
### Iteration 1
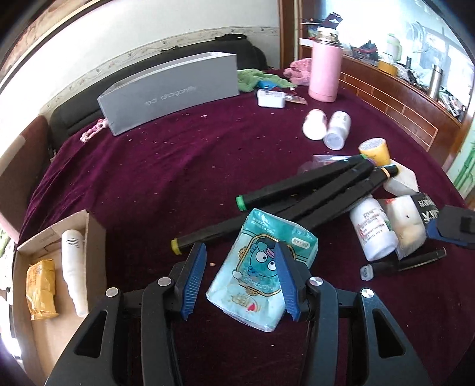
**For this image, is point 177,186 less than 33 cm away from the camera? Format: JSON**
{"result": true}


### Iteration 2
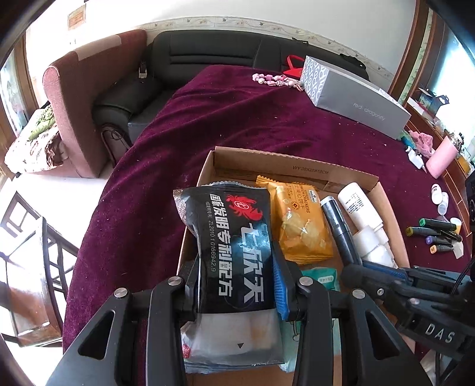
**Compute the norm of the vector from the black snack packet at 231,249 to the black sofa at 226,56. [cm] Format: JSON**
{"result_cm": 134.7}

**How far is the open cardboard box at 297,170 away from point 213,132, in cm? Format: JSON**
{"result_cm": 11.7}

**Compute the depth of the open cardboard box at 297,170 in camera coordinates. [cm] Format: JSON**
{"result_cm": 17.1}

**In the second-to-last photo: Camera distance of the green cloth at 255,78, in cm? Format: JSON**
{"result_cm": 36.7}


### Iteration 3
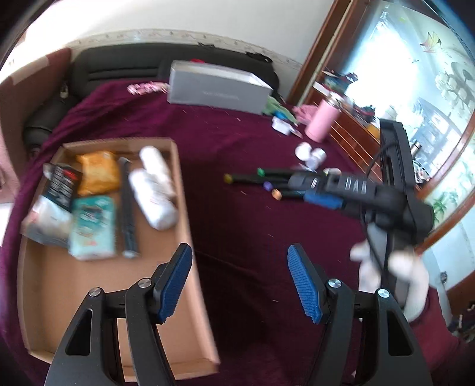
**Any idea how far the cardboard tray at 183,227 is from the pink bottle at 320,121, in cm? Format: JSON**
{"result_cm": 52.1}

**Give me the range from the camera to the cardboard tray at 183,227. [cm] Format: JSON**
{"result_cm": 18.4}

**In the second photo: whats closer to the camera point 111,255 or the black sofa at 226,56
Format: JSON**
{"result": "point 111,255"}

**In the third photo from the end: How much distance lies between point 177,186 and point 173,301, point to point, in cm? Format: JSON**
{"result_cm": 14.8}

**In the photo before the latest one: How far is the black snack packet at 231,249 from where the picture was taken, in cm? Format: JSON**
{"result_cm": 9.5}

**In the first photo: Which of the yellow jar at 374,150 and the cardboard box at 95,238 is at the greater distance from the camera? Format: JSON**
{"result": "yellow jar"}

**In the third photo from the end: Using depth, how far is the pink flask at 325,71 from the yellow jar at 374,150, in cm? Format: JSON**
{"result_cm": 22.9}

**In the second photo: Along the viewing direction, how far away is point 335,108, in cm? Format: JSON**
{"result_cm": 32.3}

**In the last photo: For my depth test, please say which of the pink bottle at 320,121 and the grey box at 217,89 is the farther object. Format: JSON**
{"result": "pink bottle"}

